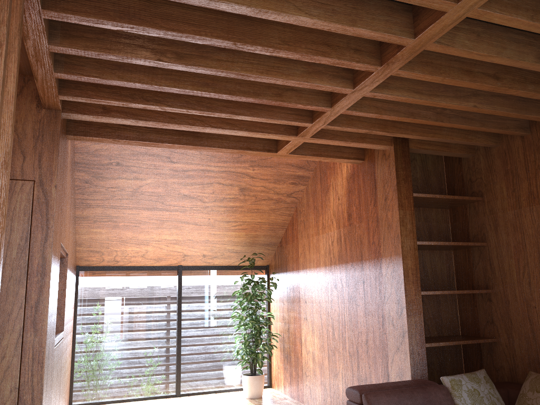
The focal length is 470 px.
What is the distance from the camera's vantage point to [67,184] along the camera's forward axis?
353 cm

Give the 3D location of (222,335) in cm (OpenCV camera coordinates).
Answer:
(-70, 165, 592)

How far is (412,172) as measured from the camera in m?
4.21

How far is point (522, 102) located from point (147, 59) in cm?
242

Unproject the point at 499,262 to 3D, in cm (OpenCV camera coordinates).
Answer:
(176, 46, 370)

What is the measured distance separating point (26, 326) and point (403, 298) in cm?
249

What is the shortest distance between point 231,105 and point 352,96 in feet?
2.53

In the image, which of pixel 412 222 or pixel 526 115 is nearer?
pixel 526 115

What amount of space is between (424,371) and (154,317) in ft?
11.3

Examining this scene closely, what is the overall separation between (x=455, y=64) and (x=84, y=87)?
82.5 inches

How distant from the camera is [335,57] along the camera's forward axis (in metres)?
2.30

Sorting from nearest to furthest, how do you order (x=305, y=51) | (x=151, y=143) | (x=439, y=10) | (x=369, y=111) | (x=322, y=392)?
(x=439, y=10), (x=305, y=51), (x=369, y=111), (x=151, y=143), (x=322, y=392)

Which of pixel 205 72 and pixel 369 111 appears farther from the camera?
pixel 369 111

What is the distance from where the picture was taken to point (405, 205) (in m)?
3.61

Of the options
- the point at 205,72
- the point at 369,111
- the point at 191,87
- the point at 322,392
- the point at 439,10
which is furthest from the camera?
the point at 322,392

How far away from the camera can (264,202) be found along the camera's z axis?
5.29 metres

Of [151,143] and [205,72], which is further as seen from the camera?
[151,143]

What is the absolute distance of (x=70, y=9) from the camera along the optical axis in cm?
189

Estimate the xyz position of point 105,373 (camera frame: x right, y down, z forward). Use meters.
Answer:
(-1.98, 1.94, 5.38)

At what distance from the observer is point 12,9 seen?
5.34 ft

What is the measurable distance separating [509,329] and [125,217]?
3777 mm

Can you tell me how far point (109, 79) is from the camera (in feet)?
8.05

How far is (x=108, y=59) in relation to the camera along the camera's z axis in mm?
2247
